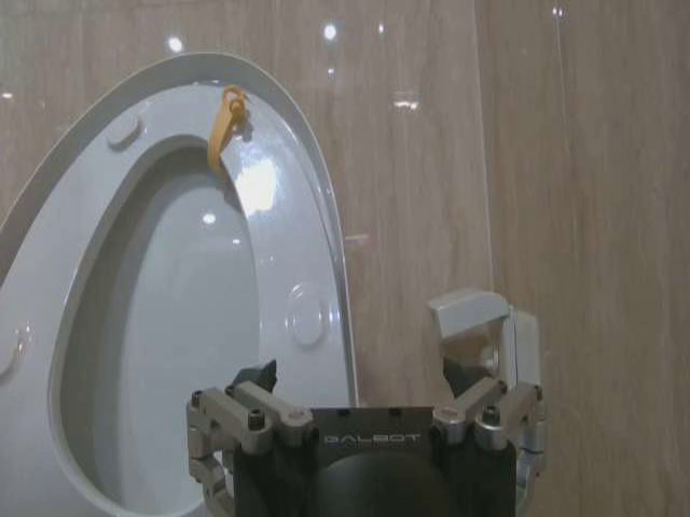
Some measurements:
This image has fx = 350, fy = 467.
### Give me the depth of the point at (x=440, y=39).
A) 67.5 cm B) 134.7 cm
A

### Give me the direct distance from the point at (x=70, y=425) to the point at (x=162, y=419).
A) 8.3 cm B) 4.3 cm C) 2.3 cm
A

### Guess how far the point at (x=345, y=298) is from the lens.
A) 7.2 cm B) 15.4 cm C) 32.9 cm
C

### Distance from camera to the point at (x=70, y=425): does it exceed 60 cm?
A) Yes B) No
B

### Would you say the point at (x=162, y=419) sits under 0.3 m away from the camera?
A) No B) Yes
A

